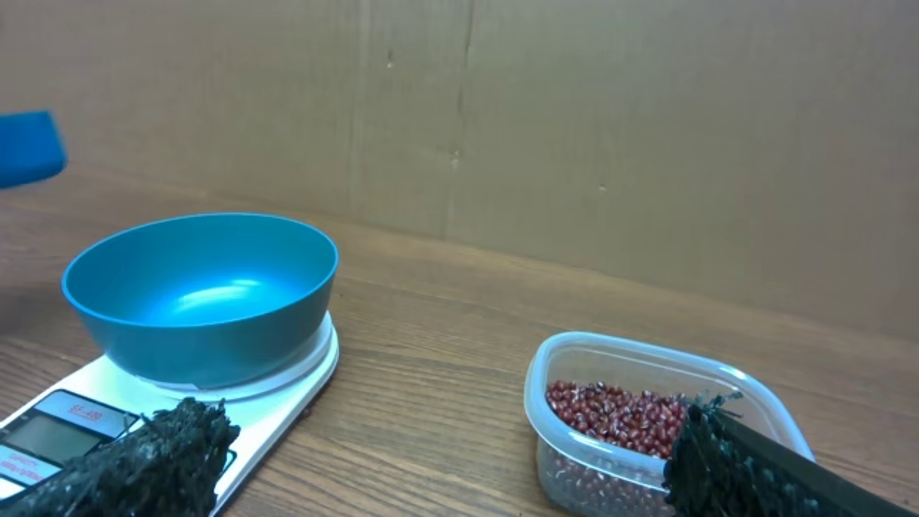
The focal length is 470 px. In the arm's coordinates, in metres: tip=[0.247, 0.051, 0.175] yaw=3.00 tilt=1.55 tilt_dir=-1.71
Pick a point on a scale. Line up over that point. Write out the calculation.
Scale: pixel (72, 421)
Spot straight below the gripper: below the picture
Offset right in the picture ≈ -0.219 m
Offset up in the picture ≈ 0.140 m
Picture right, in the arm's axes = (cos(yaw), sin(yaw)) = (cos(3.00), sin(3.00)) = (-0.990, 0.141)
Picture up, in the arm's axes = (-sin(yaw), cos(yaw)) = (-0.141, -0.990)
Move = offset right * picture right + offset up * picture up = -0.219 * (-0.990, 0.141) + 0.140 * (-0.141, -0.990) = (0.197, -0.169) m
Goal = tip + move = (0.247, 0.051) + (0.197, -0.169) = (0.444, -0.118) m
Length of the move = sqrt(0.197^2 + (-0.169)^2) = 0.260 m
Already lined up (within 0.02 m)? 0.260 >= 0.02, so no
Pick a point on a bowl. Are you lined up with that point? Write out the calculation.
Bowl: pixel (196, 292)
Spot straight below the gripper: below the picture
Offset right in the picture ≈ -0.199 m
Offset up in the picture ≈ 0.258 m
Picture right, in the arm's axes = (cos(yaw), sin(yaw)) = (cos(3.00), sin(3.00)) = (-0.990, 0.141)
Picture up, in the arm's axes = (-sin(yaw), cos(yaw)) = (-0.141, -0.990)
Move = offset right * picture right + offset up * picture up = -0.199 * (-0.990, 0.141) + 0.258 * (-0.141, -0.990) = (0.161, -0.283) m
Goal = tip + move = (0.247, 0.051) + (0.161, -0.283) = (0.408, -0.232) m
Length of the move = sqrt(0.161^2 + (-0.283)^2) = 0.326 m
Lined up (within 0.02 m)? 0.326 >= 0.02, so no
